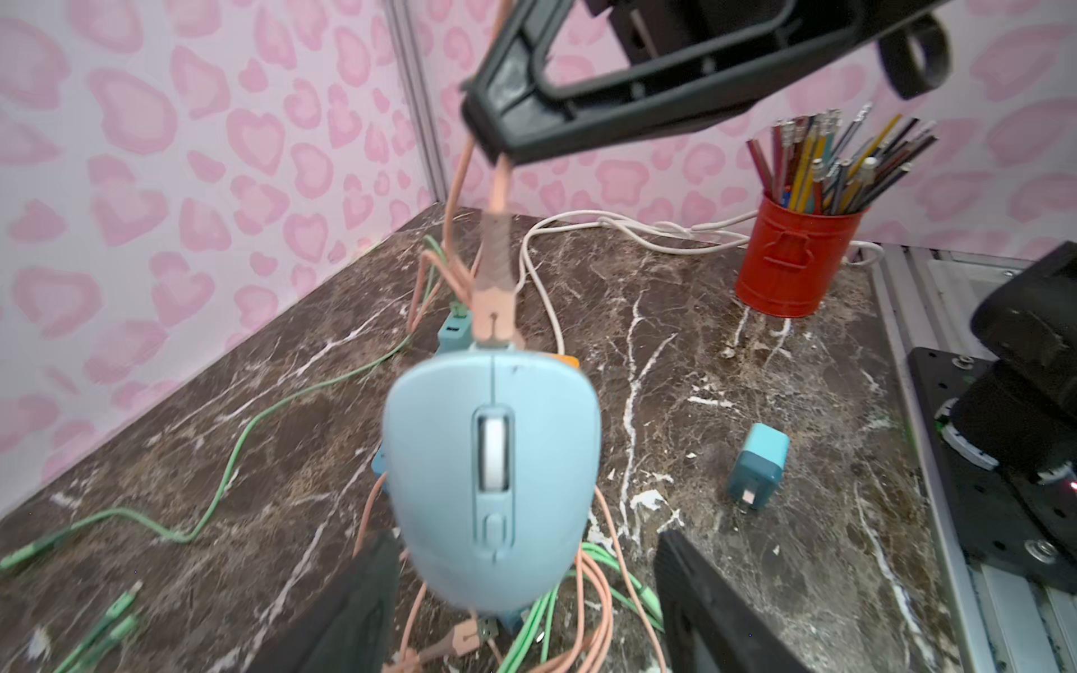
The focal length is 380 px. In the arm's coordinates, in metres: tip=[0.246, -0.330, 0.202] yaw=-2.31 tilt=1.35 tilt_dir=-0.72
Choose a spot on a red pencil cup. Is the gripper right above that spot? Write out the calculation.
Red pencil cup: pixel (792, 256)
Where the gripper would land: below the image
Offset right in the image ≈ 0.269 m
Offset up in the image ≈ 0.308 m
Image right, in the arm's axes = (cos(yaw), sin(yaw)) = (cos(-2.31), sin(-2.31)) = (-0.674, -0.739)
Image up, in the arm's axes = (-sin(yaw), cos(yaw)) = (0.739, -0.674)
Move = offset right · image right + offset up · image up = 0.269 · (-0.674, -0.739) + 0.308 · (0.739, -0.674) = (0.046, -0.406) m
Target = tip + move = (0.246, -0.330) + (0.046, -0.406) = (0.292, -0.736) m
Length of the move = √(0.046² + (-0.406)²) = 0.409 m
Lined up (within 0.02 m)? 0.409 ≥ 0.02, so no
